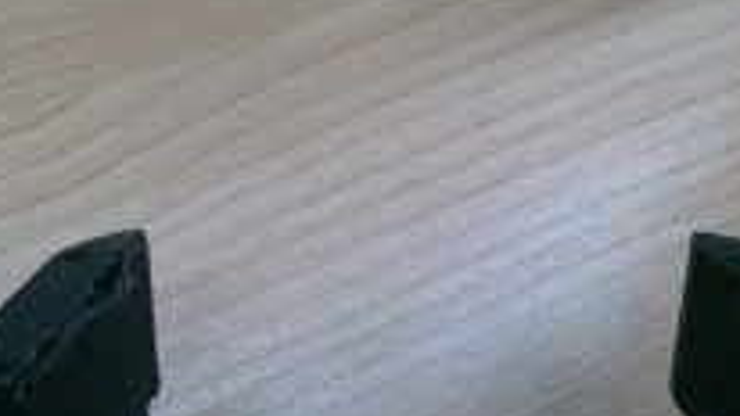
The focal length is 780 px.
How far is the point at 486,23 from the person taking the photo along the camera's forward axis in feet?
0.528

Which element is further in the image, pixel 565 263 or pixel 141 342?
pixel 565 263

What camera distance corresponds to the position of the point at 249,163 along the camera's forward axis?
0.139 m

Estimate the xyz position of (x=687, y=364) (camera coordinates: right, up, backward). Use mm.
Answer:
(37, -18, -91)

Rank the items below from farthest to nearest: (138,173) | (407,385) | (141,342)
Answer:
1. (138,173)
2. (407,385)
3. (141,342)

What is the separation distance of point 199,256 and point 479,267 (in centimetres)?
4.6

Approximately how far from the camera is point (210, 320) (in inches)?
4.74

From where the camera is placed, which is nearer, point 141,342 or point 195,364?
point 141,342

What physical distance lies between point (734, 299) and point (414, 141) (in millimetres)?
71

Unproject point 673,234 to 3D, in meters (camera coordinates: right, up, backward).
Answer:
(0.050, -0.005, -0.131)

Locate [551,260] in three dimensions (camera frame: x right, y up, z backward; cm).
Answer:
(2.9, -0.9, -12.8)

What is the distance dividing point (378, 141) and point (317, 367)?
0.149ft

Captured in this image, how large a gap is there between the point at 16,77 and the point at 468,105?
0.089 meters

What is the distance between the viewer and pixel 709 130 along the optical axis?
144 mm

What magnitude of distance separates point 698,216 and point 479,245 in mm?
38

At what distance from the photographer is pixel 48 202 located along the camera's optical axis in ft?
0.439

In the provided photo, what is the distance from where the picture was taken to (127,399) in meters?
0.082

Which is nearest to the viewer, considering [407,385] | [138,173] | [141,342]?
[141,342]

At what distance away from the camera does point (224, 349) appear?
0.386 feet

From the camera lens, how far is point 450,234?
0.428ft

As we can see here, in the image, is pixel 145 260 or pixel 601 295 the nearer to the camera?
pixel 145 260

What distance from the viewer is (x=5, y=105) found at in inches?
5.80
